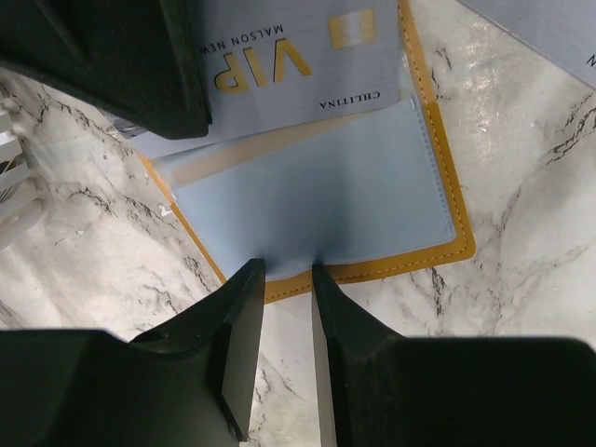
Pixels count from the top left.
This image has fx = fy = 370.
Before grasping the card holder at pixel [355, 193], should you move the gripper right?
yes
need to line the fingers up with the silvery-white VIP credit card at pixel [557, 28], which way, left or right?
right
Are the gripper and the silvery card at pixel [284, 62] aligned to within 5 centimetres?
no
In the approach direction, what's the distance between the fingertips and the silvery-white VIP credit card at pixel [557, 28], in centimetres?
roughly 2.6 centimetres
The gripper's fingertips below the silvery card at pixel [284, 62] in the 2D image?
yes
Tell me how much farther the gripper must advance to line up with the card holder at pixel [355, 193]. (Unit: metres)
roughly 0.011 metres
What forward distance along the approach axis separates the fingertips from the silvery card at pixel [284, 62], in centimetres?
roughly 2.3 centimetres
